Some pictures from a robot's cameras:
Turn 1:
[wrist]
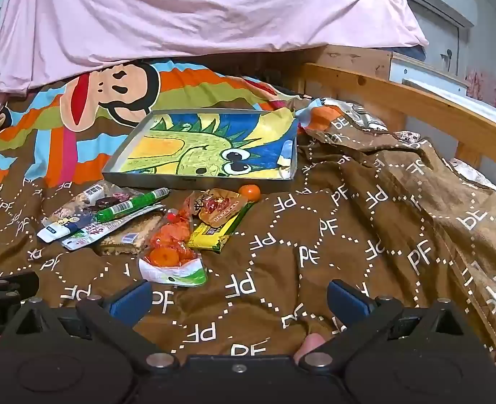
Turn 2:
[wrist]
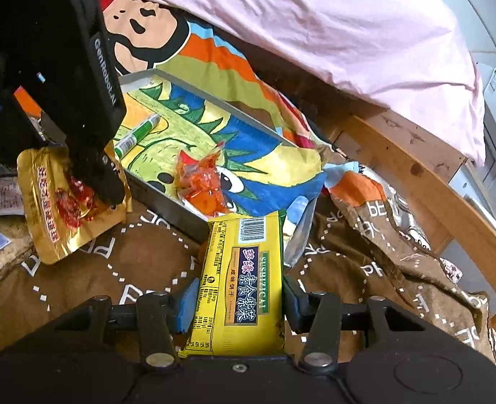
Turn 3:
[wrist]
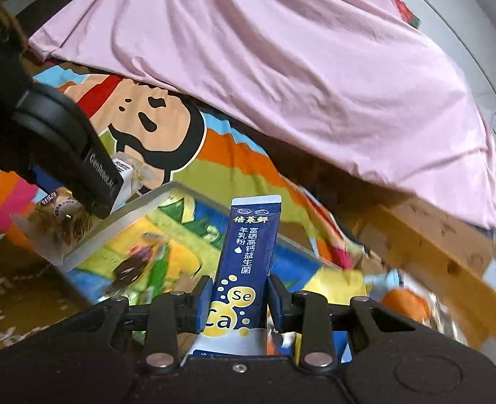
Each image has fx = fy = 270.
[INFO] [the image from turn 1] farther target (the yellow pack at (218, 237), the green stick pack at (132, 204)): the green stick pack
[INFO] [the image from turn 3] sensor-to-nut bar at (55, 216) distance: 15.3 centimetres
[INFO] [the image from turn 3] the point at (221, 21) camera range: 57.3 centimetres
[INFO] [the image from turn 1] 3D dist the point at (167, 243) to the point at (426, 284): 29.5 centimetres
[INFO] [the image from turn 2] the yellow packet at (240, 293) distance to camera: 12.5 centimetres
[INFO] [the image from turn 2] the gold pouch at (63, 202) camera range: 13.5 centimetres
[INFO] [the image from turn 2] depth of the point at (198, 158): 35.6 centimetres
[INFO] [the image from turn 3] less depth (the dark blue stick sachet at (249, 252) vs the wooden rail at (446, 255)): the dark blue stick sachet
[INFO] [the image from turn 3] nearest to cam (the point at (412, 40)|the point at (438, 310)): the point at (438, 310)
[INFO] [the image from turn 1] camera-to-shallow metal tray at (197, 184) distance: 43.8 centimetres
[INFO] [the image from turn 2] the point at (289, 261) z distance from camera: 25.2 centimetres
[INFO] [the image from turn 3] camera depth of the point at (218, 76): 56.0 centimetres
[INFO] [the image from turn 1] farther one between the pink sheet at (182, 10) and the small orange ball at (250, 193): the pink sheet
